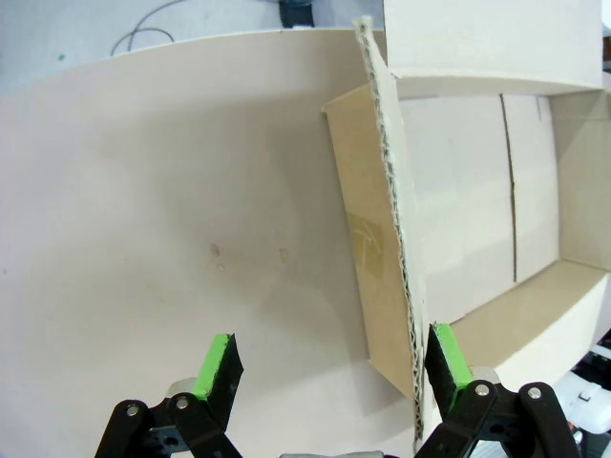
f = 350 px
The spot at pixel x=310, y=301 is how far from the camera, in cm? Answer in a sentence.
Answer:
In camera coordinates, the spot at pixel x=310, y=301 has a depth of 30.4 cm.
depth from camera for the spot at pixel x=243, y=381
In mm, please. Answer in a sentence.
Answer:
The spot at pixel x=243, y=381 sits 295 mm from the camera.
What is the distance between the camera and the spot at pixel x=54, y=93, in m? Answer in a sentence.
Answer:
Seen from the camera, the spot at pixel x=54, y=93 lies at a depth of 0.208 m.
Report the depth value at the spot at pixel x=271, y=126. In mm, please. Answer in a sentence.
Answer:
From where the picture was taken, the spot at pixel x=271, y=126 is about 270 mm away.
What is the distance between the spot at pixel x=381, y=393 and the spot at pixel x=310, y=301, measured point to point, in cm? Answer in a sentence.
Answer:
The straight-line distance between the spot at pixel x=381, y=393 and the spot at pixel x=310, y=301 is 14.9 cm.
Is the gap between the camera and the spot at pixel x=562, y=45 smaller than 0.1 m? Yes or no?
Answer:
No
